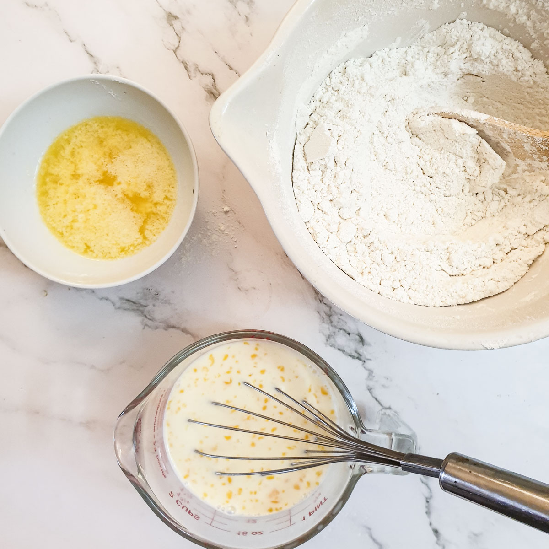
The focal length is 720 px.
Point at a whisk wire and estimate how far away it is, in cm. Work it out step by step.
Pixel: (323, 439)
Edge pixels: (190, 421), (400, 454)
Apparent size = √((400 − 190)² + (454 − 421)²) = 213 px
Real size ≈ 11.5 cm
Depth = focal length × real size / apparent size = 720 × 11.5 / 213 = 38.9 cm
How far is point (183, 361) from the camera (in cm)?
40.3
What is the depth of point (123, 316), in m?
0.429
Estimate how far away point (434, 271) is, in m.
0.376
